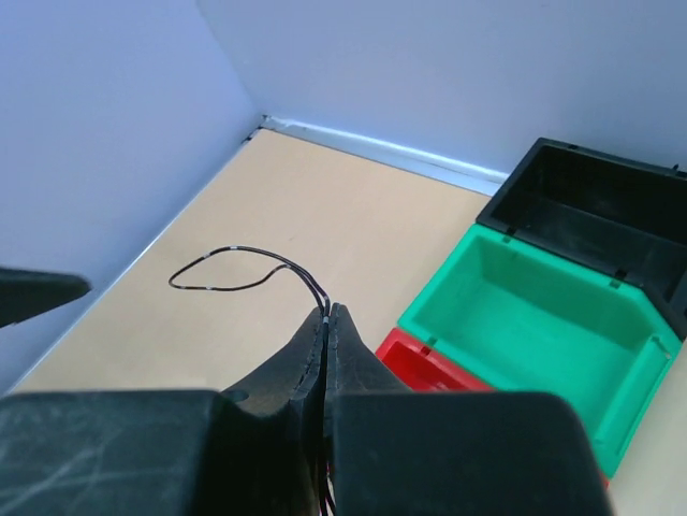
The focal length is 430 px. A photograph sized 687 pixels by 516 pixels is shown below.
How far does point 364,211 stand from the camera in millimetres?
544

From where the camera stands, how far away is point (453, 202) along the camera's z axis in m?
0.507

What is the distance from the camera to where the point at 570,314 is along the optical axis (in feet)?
1.226

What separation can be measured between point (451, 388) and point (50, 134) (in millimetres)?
573

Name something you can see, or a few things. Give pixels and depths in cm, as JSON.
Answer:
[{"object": "green bin", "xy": [537, 313], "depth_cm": 39.9}]

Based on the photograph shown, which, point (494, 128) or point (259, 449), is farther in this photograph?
point (494, 128)

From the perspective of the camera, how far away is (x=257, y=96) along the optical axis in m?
0.736

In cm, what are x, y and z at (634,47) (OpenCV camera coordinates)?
(21.2, -15.6, 30.7)

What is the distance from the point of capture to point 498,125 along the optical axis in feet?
1.479

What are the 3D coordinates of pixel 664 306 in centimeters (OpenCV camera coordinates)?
(23.6, 3.4, 31.0)

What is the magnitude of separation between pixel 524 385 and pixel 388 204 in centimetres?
26.9

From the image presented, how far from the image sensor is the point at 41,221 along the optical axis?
1.877 feet

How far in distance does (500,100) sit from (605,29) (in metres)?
0.120

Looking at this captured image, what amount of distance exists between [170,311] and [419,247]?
33.3cm

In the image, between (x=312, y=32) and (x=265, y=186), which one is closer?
(x=312, y=32)

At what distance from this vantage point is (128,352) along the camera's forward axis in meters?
0.540

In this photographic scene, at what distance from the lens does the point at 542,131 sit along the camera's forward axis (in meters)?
0.420

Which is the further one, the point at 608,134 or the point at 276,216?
the point at 276,216
